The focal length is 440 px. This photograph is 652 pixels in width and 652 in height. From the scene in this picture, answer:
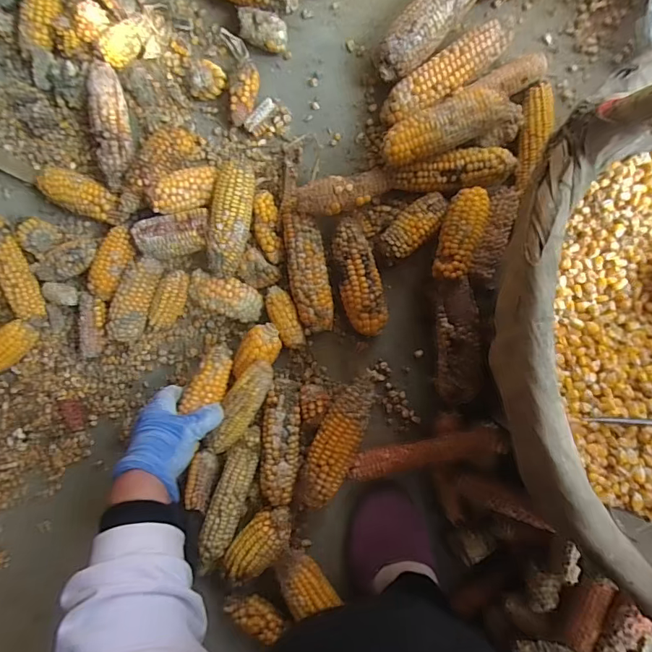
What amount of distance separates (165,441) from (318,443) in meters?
0.165

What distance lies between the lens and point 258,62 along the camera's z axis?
1.799 ft

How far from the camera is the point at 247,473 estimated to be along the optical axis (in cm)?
52.5

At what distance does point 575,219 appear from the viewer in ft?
1.422

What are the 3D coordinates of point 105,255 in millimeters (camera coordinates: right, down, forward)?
(-268, -86, 540)

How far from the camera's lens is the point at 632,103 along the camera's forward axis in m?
0.256

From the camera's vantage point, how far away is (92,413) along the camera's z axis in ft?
1.936

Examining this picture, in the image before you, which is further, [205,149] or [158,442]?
[205,149]

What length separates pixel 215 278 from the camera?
52.9cm

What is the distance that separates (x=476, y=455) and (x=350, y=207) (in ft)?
0.993

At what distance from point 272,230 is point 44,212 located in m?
0.322

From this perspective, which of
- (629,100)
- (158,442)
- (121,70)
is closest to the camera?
(629,100)

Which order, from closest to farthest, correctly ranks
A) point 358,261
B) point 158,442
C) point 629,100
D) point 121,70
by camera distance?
point 629,100 < point 158,442 < point 358,261 < point 121,70

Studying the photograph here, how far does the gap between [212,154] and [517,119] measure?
1.177 feet

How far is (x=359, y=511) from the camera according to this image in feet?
1.768

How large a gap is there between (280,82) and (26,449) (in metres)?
0.599

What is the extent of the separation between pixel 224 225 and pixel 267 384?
187mm

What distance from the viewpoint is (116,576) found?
1.068 ft

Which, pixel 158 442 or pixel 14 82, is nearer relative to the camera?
pixel 158 442

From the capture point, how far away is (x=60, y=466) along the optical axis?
610mm

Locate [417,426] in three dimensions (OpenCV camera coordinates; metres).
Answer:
(0.110, 0.120, 0.533)

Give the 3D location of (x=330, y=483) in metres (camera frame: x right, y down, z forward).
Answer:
(0.005, 0.179, 0.505)

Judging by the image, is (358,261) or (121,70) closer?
(358,261)
